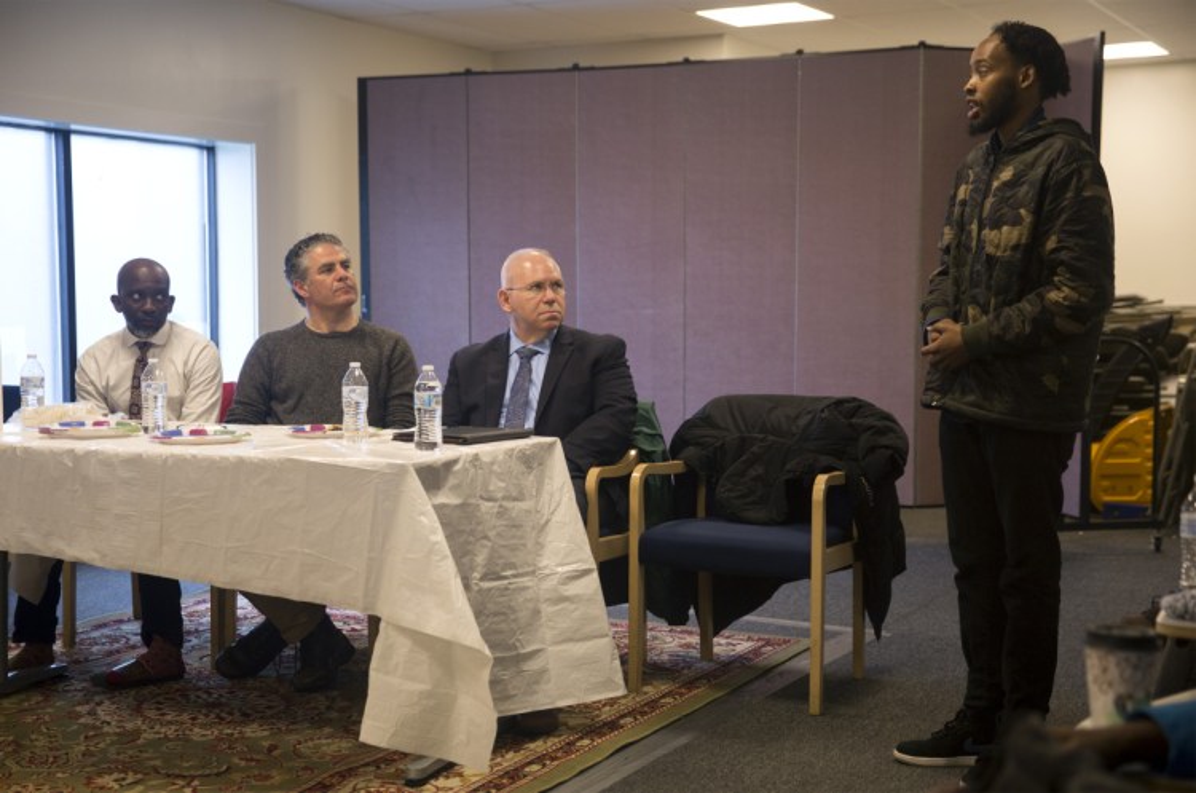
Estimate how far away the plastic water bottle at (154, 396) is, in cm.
401.6
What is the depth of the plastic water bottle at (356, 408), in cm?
371.2
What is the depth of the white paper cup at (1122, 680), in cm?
160.3
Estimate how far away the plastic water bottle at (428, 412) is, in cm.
343.6
